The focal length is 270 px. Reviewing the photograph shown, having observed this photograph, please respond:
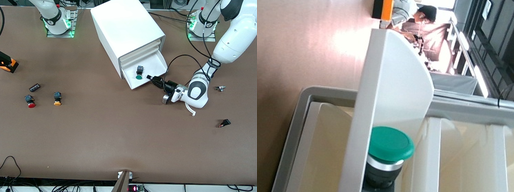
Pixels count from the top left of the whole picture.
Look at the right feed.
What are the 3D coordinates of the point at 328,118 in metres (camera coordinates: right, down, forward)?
(-0.068, 0.026, 0.313)

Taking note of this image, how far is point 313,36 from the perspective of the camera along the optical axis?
31.0cm

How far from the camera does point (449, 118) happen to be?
30.6 centimetres

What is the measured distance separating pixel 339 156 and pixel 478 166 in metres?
0.19

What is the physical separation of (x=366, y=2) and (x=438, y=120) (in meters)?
0.57

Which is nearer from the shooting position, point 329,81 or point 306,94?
point 306,94

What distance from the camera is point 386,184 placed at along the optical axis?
19.8cm

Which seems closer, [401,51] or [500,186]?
[401,51]

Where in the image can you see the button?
[388,147]

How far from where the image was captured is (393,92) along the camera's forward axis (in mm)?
229

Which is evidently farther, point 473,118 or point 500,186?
point 473,118

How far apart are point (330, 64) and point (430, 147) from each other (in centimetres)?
22.5

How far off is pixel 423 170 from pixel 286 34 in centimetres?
18.9

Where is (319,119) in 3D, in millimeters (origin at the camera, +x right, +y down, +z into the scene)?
(-74, 26, 291)

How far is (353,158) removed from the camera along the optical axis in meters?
0.13

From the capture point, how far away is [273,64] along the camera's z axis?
0.21 m

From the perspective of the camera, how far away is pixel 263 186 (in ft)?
0.74

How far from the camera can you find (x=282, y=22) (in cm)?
22.0
